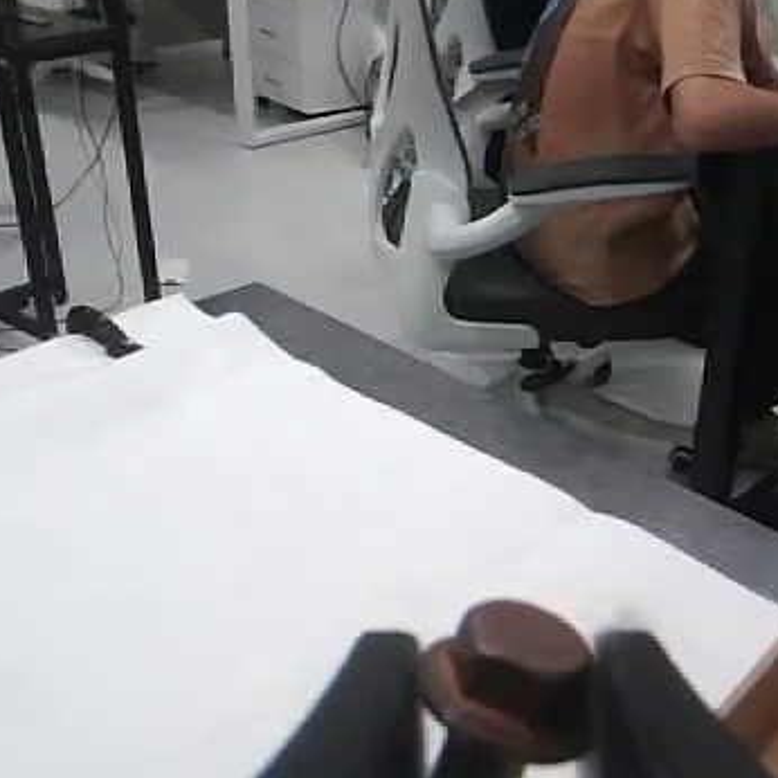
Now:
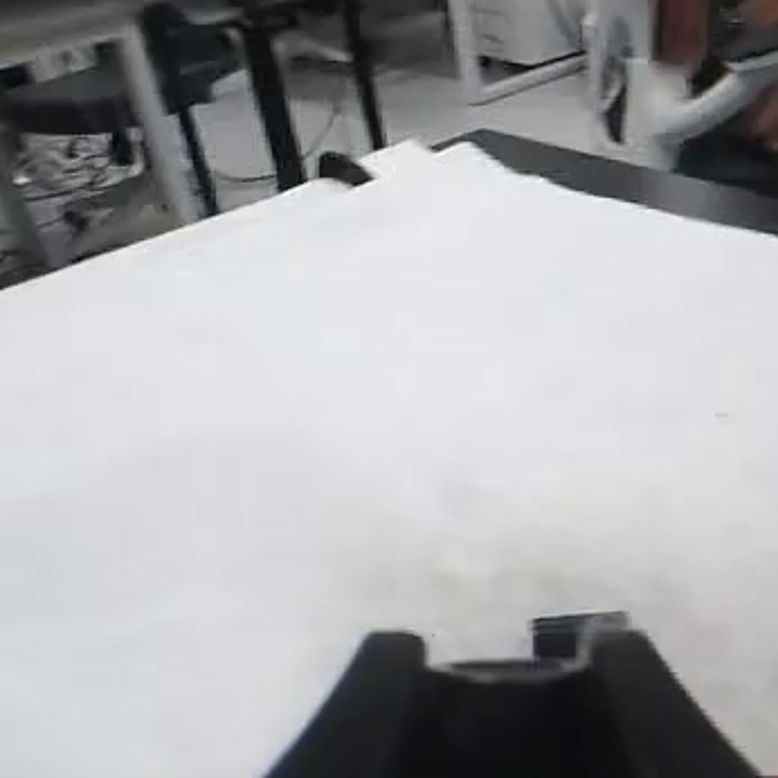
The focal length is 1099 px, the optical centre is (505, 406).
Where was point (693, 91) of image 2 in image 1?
[472, 212]
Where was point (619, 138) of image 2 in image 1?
[395, 239]
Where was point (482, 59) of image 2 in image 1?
[260, 100]
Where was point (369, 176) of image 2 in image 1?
[128, 343]
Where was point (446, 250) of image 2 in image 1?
[204, 461]
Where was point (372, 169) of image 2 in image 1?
[131, 333]
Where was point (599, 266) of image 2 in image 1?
[367, 503]
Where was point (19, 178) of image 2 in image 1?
out of view
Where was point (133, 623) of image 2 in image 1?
out of view
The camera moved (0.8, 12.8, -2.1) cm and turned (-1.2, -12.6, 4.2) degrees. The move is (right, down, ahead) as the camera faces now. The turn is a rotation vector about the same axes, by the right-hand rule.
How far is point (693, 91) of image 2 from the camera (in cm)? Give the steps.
Match in image 1: (472, 212)
Lens distortion: small
With the camera's turn undone = (472, 212) rotated by (1.2, 12.6, -4.2) degrees = (701, 179)
Parallax in y = 179 - 91 = 88 px
Pixels from centre = 179 - 406 = -227 px
Depth = (focal length * move down - pixels from centre * move ahead) / parallax = (1099 * 12.8 - (-227) * (-2.1)) / 88 = (14067.2 - 476.7) / 88 = 13590.5 / 88 = 154.4 cm
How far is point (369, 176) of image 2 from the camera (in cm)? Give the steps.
Match in image 1: (128, 343)
Lens distortion: small
With the camera's turn undone = (128, 343) rotated by (1.2, 12.6, -4.2) degrees = (378, 341)
Parallax in y = 341 - 176 = 165 px
Pixels from centre = 341 - 406 = -65 px
Depth = (focal length * move down - pixels from centre * move ahead) / parallax = (1099 * 12.8 - (-65) * (-2.1)) / 165 = (14067.2 - 136.5) / 165 = 13930.7 / 165 = 84.4 cm
